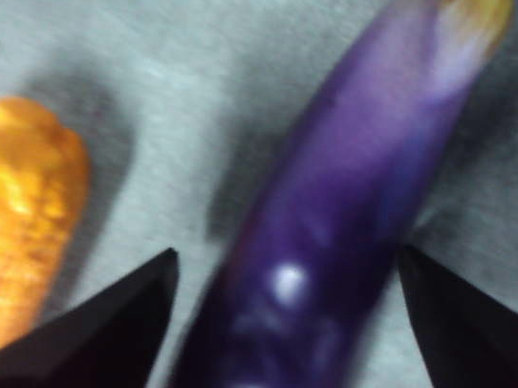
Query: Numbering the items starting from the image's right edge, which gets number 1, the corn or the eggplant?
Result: the eggplant
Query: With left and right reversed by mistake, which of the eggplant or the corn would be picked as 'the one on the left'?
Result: the eggplant
